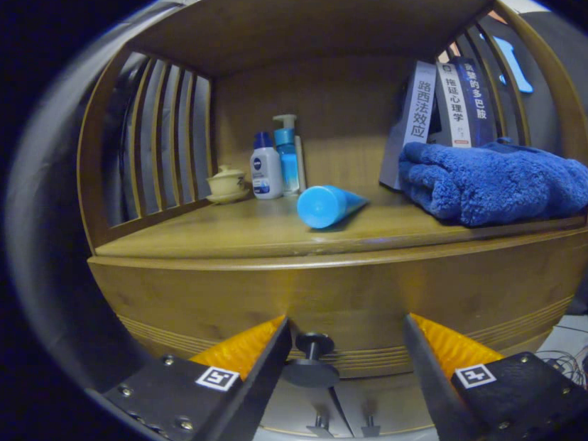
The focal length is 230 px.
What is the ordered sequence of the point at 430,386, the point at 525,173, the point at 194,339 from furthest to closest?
the point at 194,339 > the point at 525,173 > the point at 430,386

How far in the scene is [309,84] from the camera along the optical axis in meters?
0.43

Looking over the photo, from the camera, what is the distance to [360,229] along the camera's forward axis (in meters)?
0.15

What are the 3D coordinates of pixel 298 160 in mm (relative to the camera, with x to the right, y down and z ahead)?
(5, -131, 432)

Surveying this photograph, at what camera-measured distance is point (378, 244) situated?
130 mm

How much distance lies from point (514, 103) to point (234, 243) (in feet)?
1.20

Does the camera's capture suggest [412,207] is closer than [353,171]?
Yes

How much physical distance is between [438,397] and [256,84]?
0.62 metres

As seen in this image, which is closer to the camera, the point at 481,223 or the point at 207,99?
the point at 481,223

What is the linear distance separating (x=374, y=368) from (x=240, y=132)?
0.54m

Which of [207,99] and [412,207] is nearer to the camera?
[412,207]

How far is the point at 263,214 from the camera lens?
0.861 feet

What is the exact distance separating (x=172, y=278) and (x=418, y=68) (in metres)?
0.43

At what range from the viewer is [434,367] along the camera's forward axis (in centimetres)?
6.3

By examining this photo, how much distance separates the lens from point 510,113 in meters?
0.17

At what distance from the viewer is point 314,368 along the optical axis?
0.337ft

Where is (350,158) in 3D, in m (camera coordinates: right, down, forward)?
(0.111, -0.148, 0.455)

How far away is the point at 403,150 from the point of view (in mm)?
250

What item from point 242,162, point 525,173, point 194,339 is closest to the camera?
point 525,173

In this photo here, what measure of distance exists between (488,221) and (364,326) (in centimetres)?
11.2

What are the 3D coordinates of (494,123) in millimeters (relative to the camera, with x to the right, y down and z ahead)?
(274, -174, 213)

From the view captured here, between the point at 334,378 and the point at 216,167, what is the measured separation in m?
0.53

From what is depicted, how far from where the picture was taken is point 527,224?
0.330 ft
